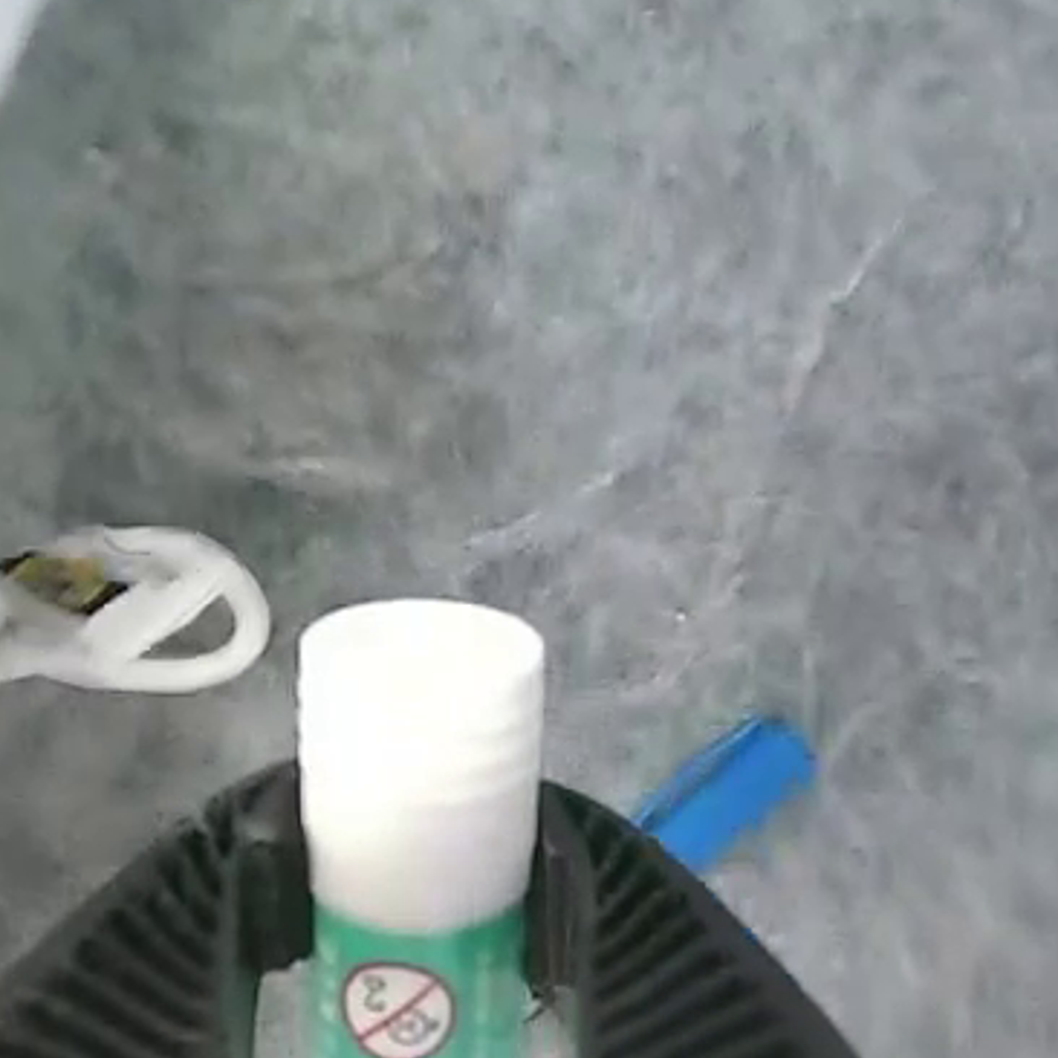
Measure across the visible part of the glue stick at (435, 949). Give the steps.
Physical size ≈ 1.9 cm
Endpoints: (316, 949), (521, 949)
Apparent size = 521 − 316 = 205 px
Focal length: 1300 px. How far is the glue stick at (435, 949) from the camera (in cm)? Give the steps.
Depth = focal length × physical size / apparent size = 1300 × 1.9 / 205 = 12.0 cm
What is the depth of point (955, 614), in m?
0.23
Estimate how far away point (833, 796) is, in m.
0.24
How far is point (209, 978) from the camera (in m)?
0.10
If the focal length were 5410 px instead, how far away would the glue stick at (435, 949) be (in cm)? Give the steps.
Depth = focal length × physical size / apparent size = 5410 × 1.9 / 205 = 50.1 cm
